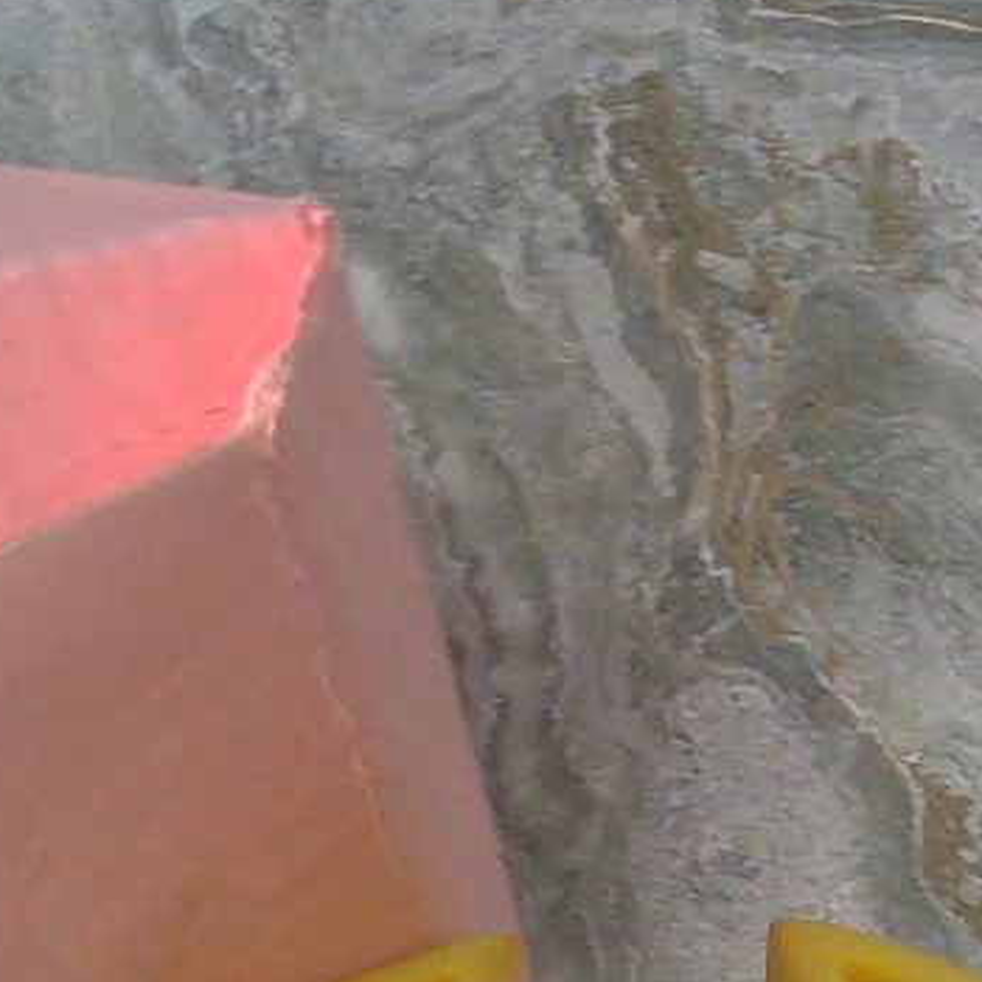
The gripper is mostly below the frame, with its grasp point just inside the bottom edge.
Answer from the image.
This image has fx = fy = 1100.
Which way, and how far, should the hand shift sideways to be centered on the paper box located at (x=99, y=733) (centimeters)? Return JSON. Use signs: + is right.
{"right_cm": -3.5}
